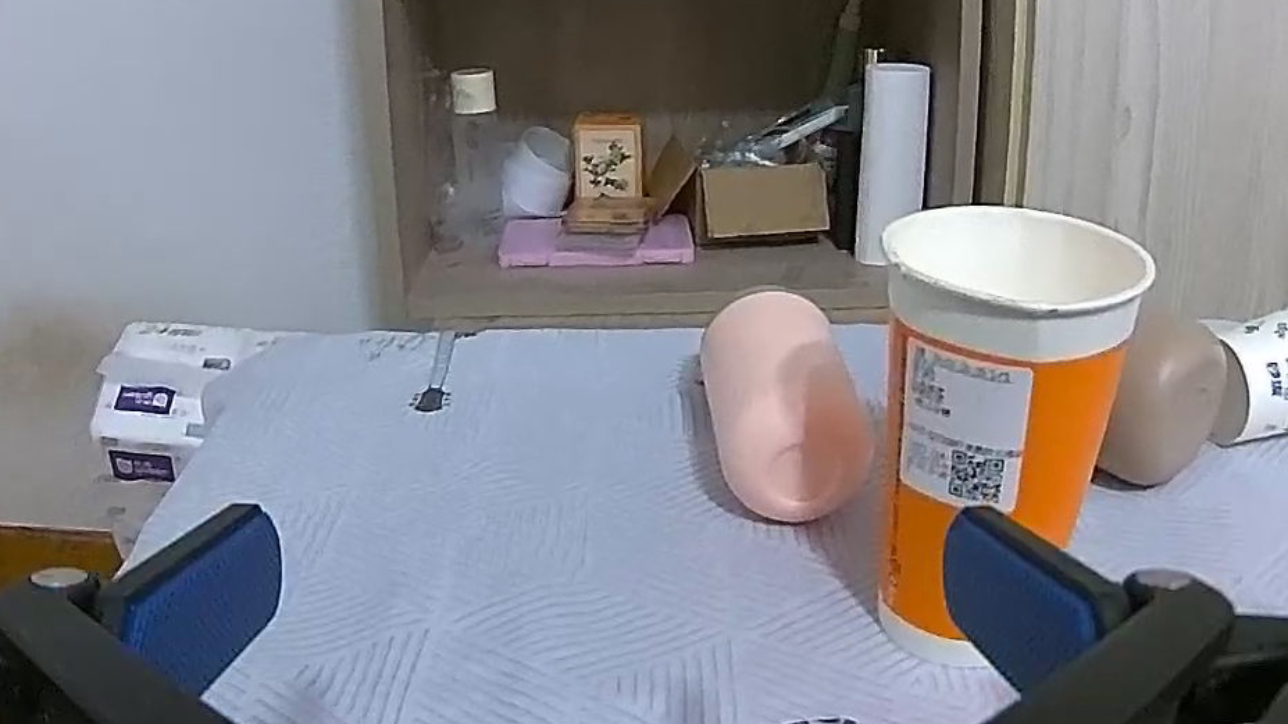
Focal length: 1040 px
Q1. Determine the physical width of the pink cup seen at (782,410). Answer in a sentence.
A1. The span of the pink cup seen at (782,410) from edge to edge is 5.9 cm.

Q2. Distance of the pink cup seen at (782,410) from the lens? Answer in a sentence.
A2. The camera is separated from the pink cup seen at (782,410) by 37.3 cm.

Q3. Which lies at the greater depth: the brown cup seen at (1159,410) or the orange paper cup seen at (1005,417)? Answer in a sentence.
A3. Comparing how far the brown cup seen at (1159,410) and the orange paper cup seen at (1005,417) are from the camera, the farther is the brown cup.

